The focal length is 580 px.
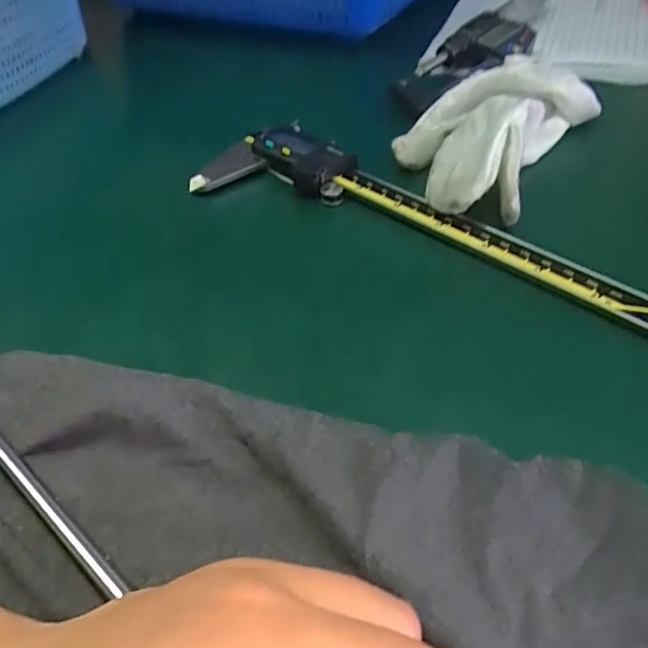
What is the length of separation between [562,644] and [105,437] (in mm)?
156

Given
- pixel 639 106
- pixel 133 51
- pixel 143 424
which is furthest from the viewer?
pixel 133 51

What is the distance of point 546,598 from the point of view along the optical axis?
6.29 inches

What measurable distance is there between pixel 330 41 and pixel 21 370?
0.36 metres

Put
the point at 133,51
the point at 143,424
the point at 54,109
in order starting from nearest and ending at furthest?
the point at 143,424
the point at 54,109
the point at 133,51

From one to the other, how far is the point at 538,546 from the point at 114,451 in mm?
142

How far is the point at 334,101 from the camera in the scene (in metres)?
0.58

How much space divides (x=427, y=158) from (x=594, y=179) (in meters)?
0.11

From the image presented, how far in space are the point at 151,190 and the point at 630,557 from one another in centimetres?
71.9

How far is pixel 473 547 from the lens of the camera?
166mm

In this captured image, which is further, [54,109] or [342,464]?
[54,109]

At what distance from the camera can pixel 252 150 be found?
0.33 meters

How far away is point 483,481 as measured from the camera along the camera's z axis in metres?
0.18

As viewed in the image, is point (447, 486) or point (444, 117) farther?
point (444, 117)

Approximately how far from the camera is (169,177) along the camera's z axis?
2.430 ft

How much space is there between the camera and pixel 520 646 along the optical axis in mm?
152

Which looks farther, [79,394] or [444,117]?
[444,117]

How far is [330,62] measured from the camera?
0.51 meters

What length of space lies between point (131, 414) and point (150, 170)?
59.1 cm

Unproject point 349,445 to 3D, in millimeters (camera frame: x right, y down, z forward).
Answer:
(8, 39, 186)

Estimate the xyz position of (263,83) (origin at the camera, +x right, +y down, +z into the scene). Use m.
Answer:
(-0.060, -0.238, 0.575)

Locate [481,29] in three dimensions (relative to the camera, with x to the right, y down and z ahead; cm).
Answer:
(10.3, -19.1, 37.8)

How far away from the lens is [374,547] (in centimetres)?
16.2
